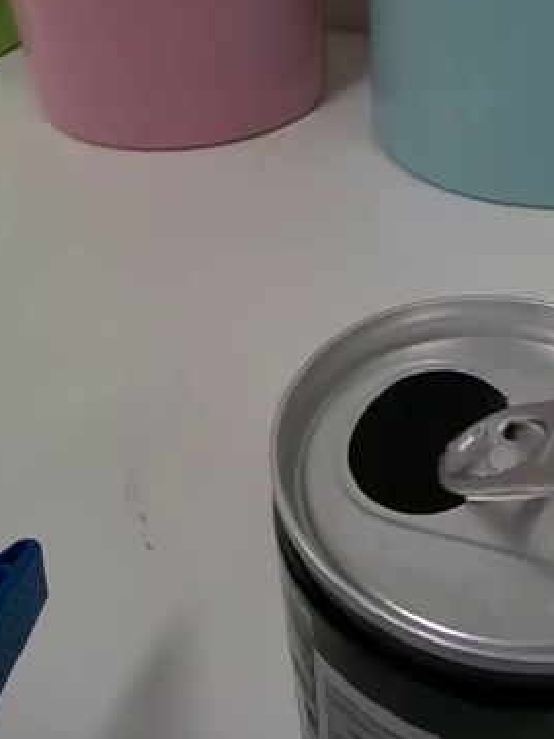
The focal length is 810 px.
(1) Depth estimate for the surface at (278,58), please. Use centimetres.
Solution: 35.8 centimetres
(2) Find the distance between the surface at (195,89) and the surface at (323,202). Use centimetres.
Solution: 8.1 centimetres
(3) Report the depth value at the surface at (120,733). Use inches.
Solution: 6.7 inches
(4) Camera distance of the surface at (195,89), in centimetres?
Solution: 35.0 centimetres
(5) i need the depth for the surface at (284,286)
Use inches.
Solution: 11.1 inches
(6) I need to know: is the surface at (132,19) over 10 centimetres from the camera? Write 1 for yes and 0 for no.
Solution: 1
